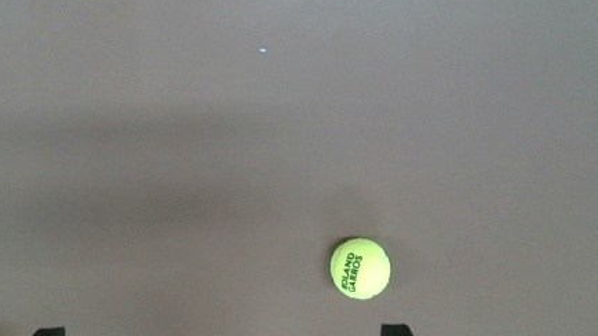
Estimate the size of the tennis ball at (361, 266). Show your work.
Physical span ≈ 6.7 cm
Opposite edges: (361, 238), (361, 299)
Apparent span = 299 - 238 = 61 px
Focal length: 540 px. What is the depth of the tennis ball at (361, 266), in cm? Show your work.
Distance = focal length × physical span / apparent span = 540 × 6.7 / 61 = 59.3 cm
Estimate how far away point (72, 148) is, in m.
0.63
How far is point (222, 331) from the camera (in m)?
0.67
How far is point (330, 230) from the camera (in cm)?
64.6
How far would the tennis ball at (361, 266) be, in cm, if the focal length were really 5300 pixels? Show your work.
Distance = focal length × physical span / apparent span = 5300 × 6.7 / 61 = 582.1 cm
